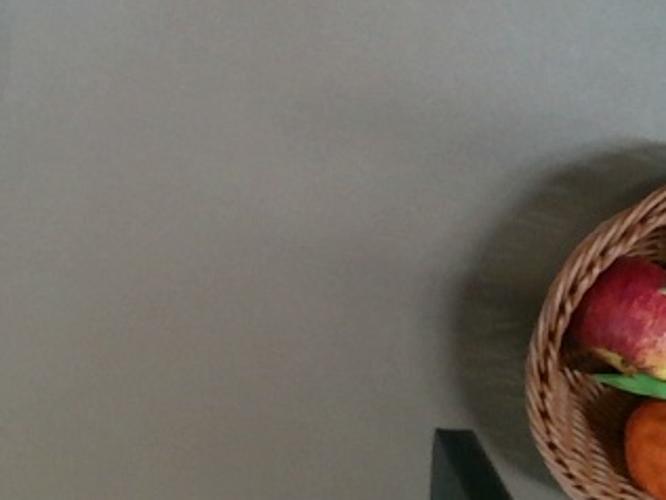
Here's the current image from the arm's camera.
Question: How far back from the lens is the spot at (175, 53), in millimetres?
Answer: approx. 478 mm

Question: Estimate the camera's range to the spot at (545, 34). Give it in millimetres.
Answer: approx. 503 mm

Question: I want to know how far the spot at (545, 34) is from the spot at (383, 156). Give it in millimetres.
Answer: approx. 123 mm

Question: Please estimate how far the spot at (206, 286) lies from the spot at (17, 393). Give it in millimetres.
Answer: approx. 147 mm

Question: What's the depth of the spot at (595, 72) in this frame, in millimetres?
Answer: approx. 515 mm

Question: Give me the depth of the spot at (383, 156). Give it in millimetres.
Answer: approx. 514 mm

